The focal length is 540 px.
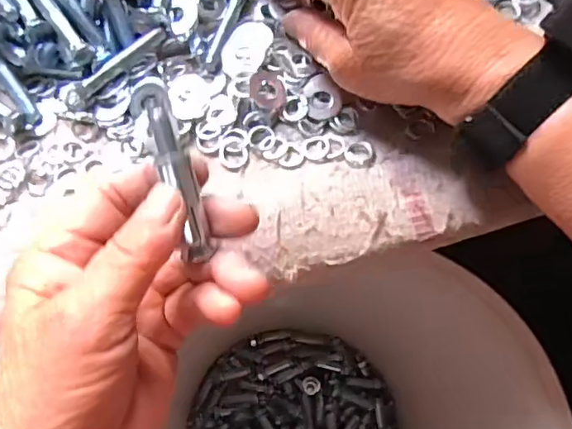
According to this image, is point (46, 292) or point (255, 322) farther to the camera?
point (255, 322)

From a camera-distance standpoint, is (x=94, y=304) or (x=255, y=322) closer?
(x=94, y=304)

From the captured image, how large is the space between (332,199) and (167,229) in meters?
0.108

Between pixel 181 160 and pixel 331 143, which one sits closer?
pixel 181 160

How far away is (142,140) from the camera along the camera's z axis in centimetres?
26.8

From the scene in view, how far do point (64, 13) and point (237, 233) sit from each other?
16.4 cm

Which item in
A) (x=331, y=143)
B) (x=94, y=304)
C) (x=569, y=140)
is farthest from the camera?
(x=331, y=143)

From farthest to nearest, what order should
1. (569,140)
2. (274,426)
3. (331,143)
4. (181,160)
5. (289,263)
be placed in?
(274,426)
(331,143)
(289,263)
(569,140)
(181,160)

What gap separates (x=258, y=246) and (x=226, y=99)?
0.083m

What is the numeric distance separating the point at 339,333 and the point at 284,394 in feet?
0.355

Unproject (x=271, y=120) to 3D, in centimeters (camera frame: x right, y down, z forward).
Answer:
(-0.8, -4.8, 28.4)

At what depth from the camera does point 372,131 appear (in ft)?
0.947

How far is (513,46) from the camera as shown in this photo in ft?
0.765

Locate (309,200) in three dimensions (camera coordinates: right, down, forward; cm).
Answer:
(1.1, -0.6, 26.5)

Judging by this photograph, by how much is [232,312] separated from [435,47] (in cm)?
14.1

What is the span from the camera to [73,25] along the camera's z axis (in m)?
0.276

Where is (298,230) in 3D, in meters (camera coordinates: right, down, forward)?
(0.006, 0.008, 0.259)

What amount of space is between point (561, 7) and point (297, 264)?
0.143 metres

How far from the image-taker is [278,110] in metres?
0.286

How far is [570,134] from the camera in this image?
0.723 ft

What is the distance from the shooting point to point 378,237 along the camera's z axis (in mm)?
262

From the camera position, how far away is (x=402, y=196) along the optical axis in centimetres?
27.0

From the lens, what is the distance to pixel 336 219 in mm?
262
